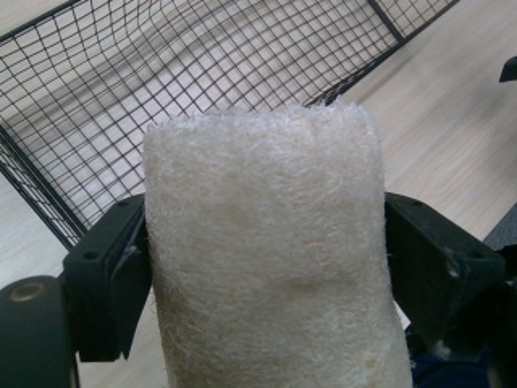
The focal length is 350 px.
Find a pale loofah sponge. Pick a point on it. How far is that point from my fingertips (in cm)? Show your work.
Where the fingertips would meet: pixel (264, 214), depth: about 11.2 cm
Pale loofah sponge: pixel (278, 319), depth: about 7.4 cm
Ahead = object depth - fingertip depth = 7.4 - 11.2 = -3.8 cm
Right of the fingertips: about -0.1 cm
Down from the fingertips: about 2.0 cm
Total distance = sqrt(ahead^2 + right^2 + down^2) = sqrt((-3.8)^2 + (-0.1)^2 + 2.0^2) = 4.3 cm
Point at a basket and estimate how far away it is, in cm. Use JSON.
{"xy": [110, 67], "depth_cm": 28.0}
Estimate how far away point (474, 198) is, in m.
0.358
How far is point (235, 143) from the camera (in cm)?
6.9
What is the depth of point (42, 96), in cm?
26.8
